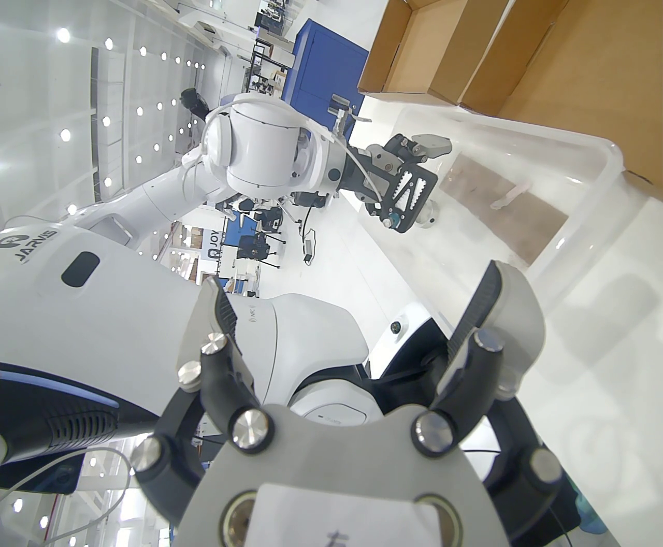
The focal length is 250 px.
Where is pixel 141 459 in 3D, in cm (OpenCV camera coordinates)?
(-5.2, 5.2, 5.8)

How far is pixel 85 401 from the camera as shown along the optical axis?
0.784 ft

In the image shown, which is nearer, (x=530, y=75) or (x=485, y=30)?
(x=530, y=75)

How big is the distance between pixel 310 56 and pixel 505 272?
1499 millimetres

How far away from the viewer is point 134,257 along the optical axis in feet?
1.156

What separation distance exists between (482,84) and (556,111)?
3.55 inches

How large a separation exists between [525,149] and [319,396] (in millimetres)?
457

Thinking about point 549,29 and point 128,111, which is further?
point 128,111

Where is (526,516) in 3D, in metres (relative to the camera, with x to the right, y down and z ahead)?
(0.042, 0.058, 0.050)

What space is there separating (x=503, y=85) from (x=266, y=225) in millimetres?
3336

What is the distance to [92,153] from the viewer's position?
387.0 centimetres

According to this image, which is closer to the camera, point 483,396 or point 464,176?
point 483,396

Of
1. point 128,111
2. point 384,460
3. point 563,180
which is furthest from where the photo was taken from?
point 128,111

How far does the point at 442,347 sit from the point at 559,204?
0.700m

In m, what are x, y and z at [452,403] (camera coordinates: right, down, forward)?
(0.030, 0.038, 0.065)

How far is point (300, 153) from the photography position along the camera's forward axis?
0.292 meters

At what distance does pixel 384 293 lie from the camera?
1568 mm

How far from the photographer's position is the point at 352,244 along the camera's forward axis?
2.020 metres

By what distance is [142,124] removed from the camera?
478.5cm

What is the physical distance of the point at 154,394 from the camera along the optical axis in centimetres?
28.4

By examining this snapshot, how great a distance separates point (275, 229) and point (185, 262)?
2.316m

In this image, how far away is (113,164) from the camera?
172.84 inches

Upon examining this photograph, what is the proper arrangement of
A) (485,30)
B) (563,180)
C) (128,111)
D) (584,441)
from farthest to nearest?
(128,111) → (485,30) → (563,180) → (584,441)
